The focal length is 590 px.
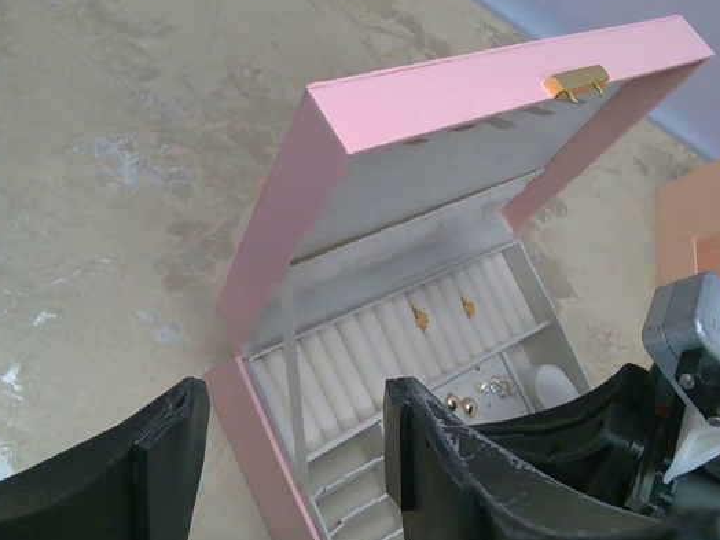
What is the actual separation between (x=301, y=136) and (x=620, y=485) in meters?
0.205

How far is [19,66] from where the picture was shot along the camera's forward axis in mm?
382

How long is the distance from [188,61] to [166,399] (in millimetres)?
382

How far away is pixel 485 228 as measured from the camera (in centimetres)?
41.1

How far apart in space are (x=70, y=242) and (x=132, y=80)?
131mm

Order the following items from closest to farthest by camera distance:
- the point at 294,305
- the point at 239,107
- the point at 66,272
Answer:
the point at 294,305 < the point at 66,272 < the point at 239,107

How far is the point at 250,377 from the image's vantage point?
31.5 centimetres

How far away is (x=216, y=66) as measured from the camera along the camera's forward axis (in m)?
0.453

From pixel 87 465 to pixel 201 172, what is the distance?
35.7 cm

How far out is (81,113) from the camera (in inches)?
15.46

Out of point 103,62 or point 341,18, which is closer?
point 103,62

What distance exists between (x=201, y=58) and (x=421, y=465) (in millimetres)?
417

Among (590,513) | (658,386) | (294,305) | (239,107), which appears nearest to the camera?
(590,513)

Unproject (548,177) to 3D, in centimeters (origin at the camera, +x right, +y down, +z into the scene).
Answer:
(12.3, -6.0, 39.2)

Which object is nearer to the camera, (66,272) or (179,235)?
(66,272)

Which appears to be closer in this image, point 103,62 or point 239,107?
point 103,62

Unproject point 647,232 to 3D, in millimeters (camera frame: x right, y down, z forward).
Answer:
(307, -39, 644)

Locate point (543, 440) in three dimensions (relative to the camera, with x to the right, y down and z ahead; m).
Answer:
(0.092, 0.086, 0.299)

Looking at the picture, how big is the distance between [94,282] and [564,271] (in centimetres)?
41.2

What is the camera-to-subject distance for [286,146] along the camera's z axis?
0.660 feet

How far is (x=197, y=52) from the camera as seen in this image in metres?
0.450

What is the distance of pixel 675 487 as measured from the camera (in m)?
0.254

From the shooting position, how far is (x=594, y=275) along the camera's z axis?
0.582 metres
